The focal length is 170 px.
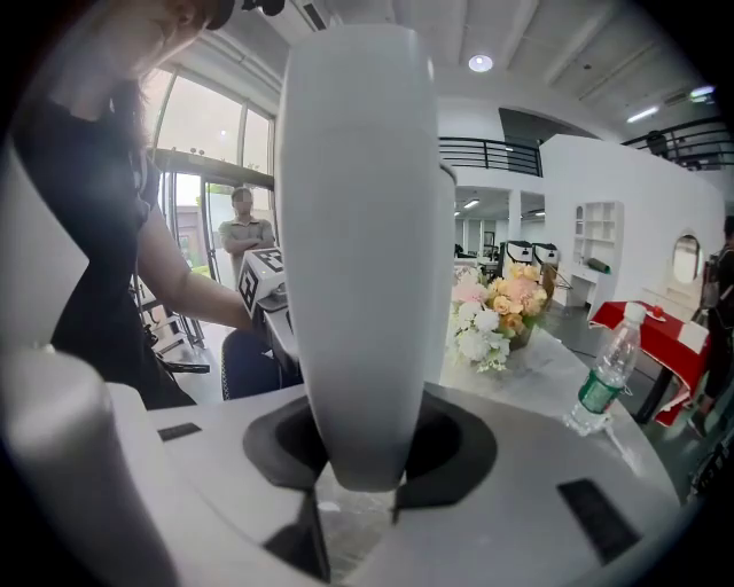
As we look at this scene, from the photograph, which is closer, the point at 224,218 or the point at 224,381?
the point at 224,381

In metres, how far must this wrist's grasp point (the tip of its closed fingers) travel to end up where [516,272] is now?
0.374

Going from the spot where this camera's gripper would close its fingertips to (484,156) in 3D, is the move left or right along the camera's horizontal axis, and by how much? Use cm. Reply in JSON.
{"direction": "right", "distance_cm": 275.2}

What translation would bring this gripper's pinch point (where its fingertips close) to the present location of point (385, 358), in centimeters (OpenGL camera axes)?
(1.2, 3.4, 5.8)

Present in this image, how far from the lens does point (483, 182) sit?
10.470 feet

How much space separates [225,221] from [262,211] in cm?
331.7

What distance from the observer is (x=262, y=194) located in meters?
3.553

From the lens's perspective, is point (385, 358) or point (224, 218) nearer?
point (385, 358)

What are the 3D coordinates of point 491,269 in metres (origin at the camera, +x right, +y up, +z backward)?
(3.076, 0.562, -3.841)

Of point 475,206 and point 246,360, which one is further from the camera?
point 475,206

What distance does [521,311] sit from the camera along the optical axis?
27.1cm

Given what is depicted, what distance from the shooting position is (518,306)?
10.52 inches

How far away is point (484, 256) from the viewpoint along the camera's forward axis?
4.294 m

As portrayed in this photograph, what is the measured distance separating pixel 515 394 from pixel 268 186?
5105 mm

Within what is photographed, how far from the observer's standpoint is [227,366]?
0.353m

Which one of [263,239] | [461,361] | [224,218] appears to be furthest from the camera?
[224,218]

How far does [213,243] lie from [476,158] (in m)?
5.853

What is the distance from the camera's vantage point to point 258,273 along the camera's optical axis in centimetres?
18.7

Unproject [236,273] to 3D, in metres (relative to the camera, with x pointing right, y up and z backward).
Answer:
(-1.021, 0.144, -1.135)

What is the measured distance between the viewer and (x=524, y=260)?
2.833 m

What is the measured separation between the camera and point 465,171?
324.2 centimetres

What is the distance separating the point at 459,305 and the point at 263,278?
0.352m

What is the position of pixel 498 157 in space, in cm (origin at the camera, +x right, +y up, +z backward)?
(310.4, 325.7, -296.4)

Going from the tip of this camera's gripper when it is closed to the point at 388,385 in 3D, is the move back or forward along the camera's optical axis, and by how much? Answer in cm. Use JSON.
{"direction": "back", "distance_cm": 5.5}

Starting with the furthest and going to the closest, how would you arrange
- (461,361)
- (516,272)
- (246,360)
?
1. (246,360)
2. (461,361)
3. (516,272)

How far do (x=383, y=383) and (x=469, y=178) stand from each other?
477.2cm

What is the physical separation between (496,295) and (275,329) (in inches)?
16.01
